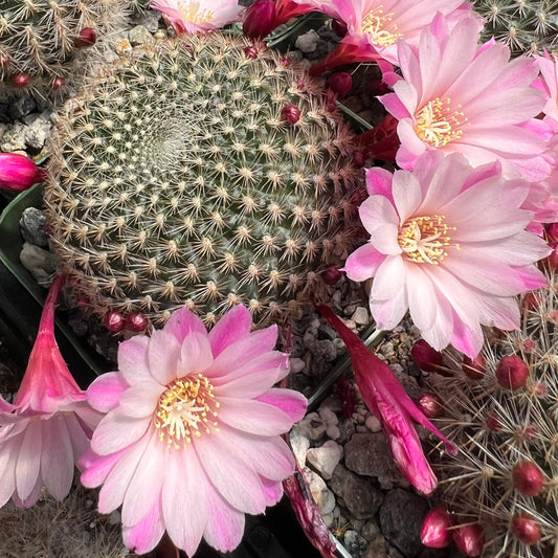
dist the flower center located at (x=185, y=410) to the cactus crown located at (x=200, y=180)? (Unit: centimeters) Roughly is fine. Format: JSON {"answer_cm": 4}
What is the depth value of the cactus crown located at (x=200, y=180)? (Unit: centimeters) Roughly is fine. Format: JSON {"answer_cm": 17}
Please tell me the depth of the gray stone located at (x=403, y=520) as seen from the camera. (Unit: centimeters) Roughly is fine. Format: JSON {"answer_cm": 20}
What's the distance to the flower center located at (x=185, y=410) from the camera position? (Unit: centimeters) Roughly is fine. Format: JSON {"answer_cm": 17}
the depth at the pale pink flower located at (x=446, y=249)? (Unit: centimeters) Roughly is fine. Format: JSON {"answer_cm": 18}
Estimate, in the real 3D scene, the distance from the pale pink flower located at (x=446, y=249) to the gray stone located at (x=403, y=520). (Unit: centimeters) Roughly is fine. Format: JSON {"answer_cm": 6}
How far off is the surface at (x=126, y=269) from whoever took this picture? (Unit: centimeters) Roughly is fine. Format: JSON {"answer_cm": 18}
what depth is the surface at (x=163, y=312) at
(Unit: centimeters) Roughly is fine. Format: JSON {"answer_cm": 18}
